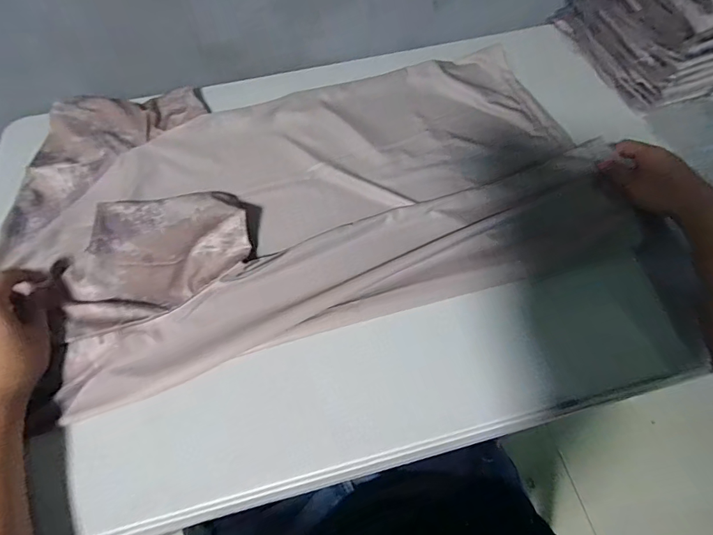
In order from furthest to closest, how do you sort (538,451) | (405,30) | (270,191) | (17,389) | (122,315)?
(538,451) > (405,30) > (270,191) > (122,315) > (17,389)

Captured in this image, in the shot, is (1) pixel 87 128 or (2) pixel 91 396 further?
(1) pixel 87 128

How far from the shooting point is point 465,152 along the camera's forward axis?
0.567 meters

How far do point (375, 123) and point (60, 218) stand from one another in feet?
1.450

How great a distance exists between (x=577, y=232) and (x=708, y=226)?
124mm

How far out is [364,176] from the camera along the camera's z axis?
57.1 centimetres

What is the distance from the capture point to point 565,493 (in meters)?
0.995

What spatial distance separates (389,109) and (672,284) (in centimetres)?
43.0

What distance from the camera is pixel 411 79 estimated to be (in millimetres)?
643

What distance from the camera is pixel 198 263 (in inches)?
18.70

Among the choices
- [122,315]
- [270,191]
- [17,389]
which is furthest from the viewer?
[270,191]

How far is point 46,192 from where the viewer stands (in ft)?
1.805

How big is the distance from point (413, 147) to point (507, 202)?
153 millimetres

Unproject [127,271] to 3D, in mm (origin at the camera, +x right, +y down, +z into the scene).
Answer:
(-268, 3, 494)

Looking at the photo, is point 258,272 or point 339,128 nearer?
point 258,272

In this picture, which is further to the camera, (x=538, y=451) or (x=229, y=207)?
(x=538, y=451)

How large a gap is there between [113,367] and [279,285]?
18.8 centimetres

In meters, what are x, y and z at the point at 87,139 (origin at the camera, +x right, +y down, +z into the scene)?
(-0.367, -0.176, 0.569)

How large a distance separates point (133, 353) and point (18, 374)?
9.3cm

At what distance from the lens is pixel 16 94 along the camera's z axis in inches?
25.41

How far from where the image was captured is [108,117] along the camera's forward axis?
58.8 cm

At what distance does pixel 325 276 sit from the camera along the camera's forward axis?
475 millimetres

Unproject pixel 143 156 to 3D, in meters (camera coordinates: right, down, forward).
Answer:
(-0.295, -0.155, 0.576)
